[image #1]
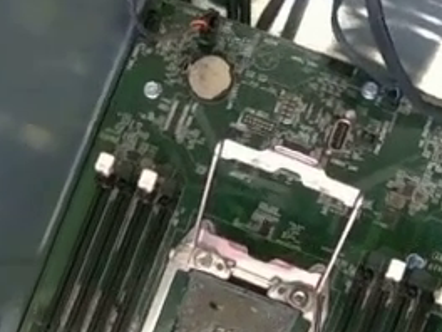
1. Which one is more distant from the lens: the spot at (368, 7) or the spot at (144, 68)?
the spot at (144, 68)
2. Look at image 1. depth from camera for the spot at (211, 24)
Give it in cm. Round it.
30cm
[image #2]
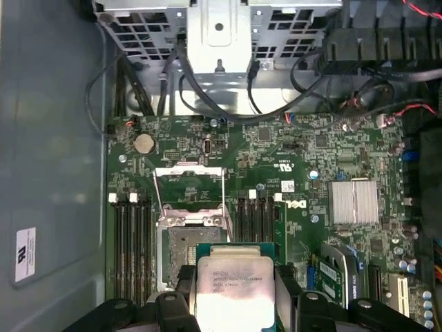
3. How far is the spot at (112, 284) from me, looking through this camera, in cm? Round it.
27cm
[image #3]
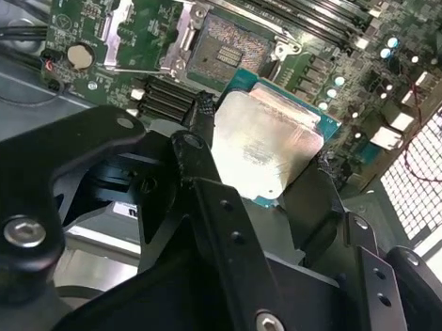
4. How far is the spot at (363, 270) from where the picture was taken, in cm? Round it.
9cm
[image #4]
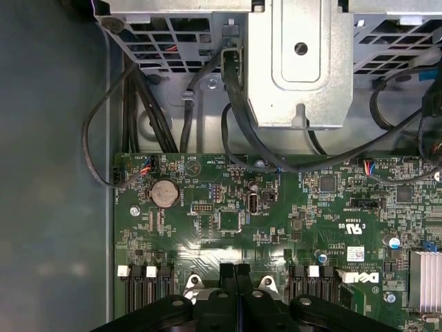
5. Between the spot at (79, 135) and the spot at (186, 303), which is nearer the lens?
the spot at (186, 303)
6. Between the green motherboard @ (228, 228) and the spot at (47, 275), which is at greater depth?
the green motherboard @ (228, 228)
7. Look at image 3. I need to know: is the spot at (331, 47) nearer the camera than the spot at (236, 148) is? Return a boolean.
false
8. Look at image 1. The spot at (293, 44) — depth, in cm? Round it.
31cm
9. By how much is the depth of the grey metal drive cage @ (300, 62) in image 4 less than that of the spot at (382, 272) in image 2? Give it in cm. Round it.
15cm
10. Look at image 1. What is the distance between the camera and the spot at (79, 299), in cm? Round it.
30cm
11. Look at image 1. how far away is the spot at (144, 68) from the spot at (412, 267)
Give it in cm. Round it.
15cm
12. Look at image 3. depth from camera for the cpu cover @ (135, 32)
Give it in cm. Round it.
30cm
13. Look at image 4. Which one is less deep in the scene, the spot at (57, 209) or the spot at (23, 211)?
the spot at (23, 211)
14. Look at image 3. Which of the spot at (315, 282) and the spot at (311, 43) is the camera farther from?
the spot at (311, 43)
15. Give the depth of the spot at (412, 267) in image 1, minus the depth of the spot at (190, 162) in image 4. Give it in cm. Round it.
7cm
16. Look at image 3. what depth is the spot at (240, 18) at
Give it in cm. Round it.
29cm
